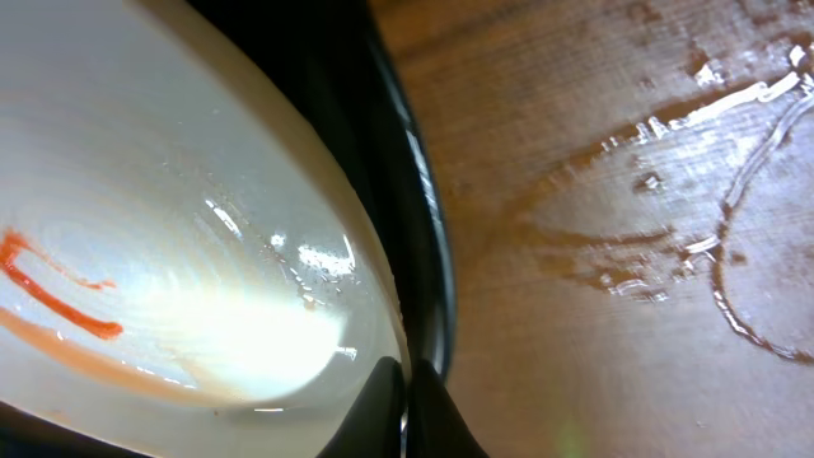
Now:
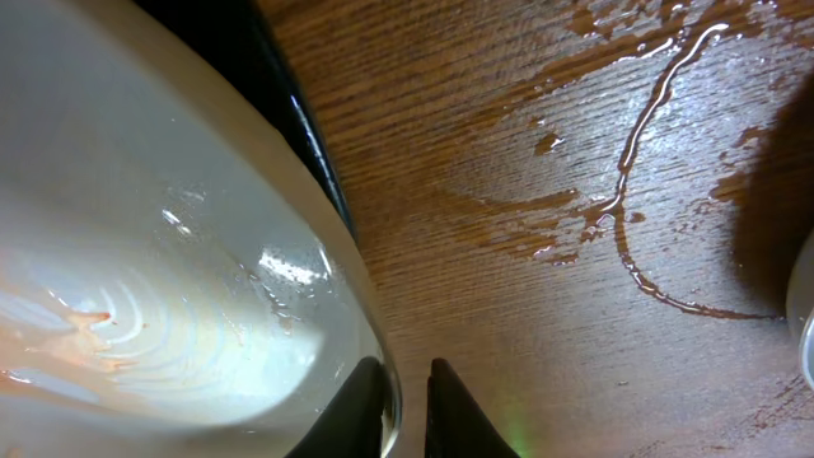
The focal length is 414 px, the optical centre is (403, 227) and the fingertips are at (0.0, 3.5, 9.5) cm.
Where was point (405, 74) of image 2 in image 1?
[510, 115]
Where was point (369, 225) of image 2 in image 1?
[457, 253]
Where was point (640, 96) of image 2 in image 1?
[751, 135]
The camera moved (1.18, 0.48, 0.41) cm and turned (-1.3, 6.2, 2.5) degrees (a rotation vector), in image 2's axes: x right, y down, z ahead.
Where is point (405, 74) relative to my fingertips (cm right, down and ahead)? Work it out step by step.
Same point in image 1: (510, 115)
Lens distortion: small
Corrected for the turn = (510, 115) rotated by (1.3, -6.2, -2.5) degrees = (459, 104)
Disparity in x = 459 - 405 = 54 px
Pixels from centre = 459 - 403 = 56 px
Depth = (focal length · move right - pixels from centre · move ahead) / disparity = (414 · 1.18 - 56 · 0.41) / 54 = (488.52 - 22.96) / 54 = 465.56 / 54 = 8.6 cm
Right of the camera = (x - centre x) · depth / focal length = (405 - 403) · 8.6 / 414 = 0.0 cm
Down from the camera = (y - centre y) · depth / focal length = (74 - 227) · 8.6 / 414 = -3.2 cm
Offset = (right, down, depth) - fingertips = (0.0, -3.2, 8.6) - (0.0, 3.5, 9.5) = (0.0, -6.7, -0.9) cm
Between the fingers? no
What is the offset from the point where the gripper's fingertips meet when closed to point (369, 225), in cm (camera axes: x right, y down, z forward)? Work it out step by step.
Same point in image 1: (457, 253)
Lens distortion: small
Corrected for the turn = (457, 253) rotated by (1.3, -6.2, -2.5) degrees = (413, 242)
Disparity in x = 413 - 369 = 44 px
Pixels from centre = 413 - 403 = 10 px
Depth = (focal length · move right - pixels from centre · move ahead) / disparity = (414 · 1.18 - 10 · 0.41) / 44 = (488.52 - 4.1) / 44 = 484.42 / 44 = 11.0 cm
Right of the camera = (x - centre x) · depth / focal length = (369 - 403) · 11.0 / 414 = -0.9 cm
Down from the camera = (y - centre y) · depth / focal length = (225 - 227) · 11.0 / 414 = -0.1 cm
Offset = (right, down, depth) - fingertips = (-0.9, -0.1, 11.0) - (0.0, 3.5, 9.5) = (-0.9, -3.6, 1.5) cm
Between the fingers? no
